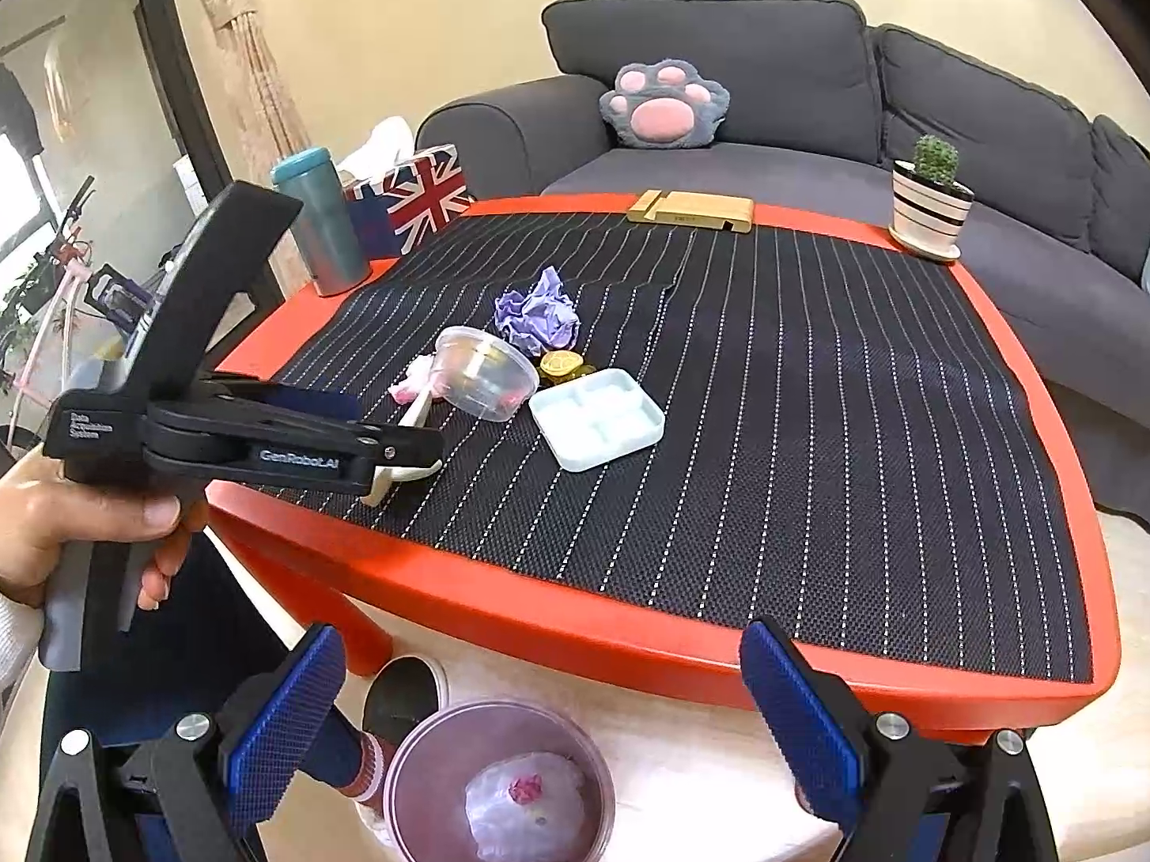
Input: What is the distance between the camera and the white four-compartment tray? Use a full sentence.
Output: Seen from the camera, the white four-compartment tray lies at a depth of 24.2 cm.
Input: Check whether the width of the white four-compartment tray is under 10 cm.
Output: Yes
Input: What distance is there between the purple paper at (541, 321) and the white four-compartment tray at (599, 417)? Use a full sentence.
Output: Measured point to point, the purple paper at (541, 321) and the white four-compartment tray at (599, 417) are 8.1 cm apart.
